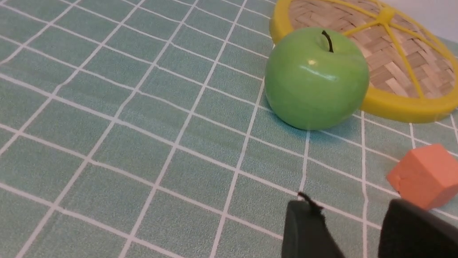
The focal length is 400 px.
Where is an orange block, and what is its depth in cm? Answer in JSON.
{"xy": [427, 177], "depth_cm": 28.8}
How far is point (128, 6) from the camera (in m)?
0.39
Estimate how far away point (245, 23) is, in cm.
42.9
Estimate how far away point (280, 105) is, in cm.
31.3
